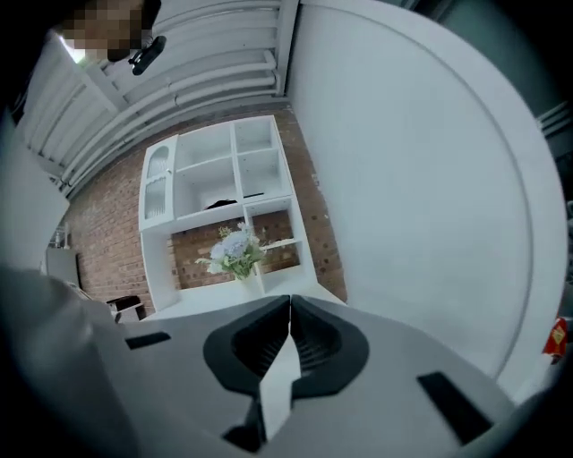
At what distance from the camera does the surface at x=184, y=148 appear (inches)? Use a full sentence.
The camera is separated from the surface at x=184, y=148 by 31.4 in.

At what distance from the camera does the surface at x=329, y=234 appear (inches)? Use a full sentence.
The camera is separated from the surface at x=329, y=234 by 40.8 in.

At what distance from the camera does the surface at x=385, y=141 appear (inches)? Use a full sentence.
The camera is separated from the surface at x=385, y=141 by 16.1 in.

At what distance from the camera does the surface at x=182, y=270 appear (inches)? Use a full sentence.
The camera is separated from the surface at x=182, y=270 by 34.5 in.

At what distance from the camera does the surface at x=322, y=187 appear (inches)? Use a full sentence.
The camera is separated from the surface at x=322, y=187 by 41.4 in.

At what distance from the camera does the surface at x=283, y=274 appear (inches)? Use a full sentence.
The camera is separated from the surface at x=283, y=274 by 34.3 in.

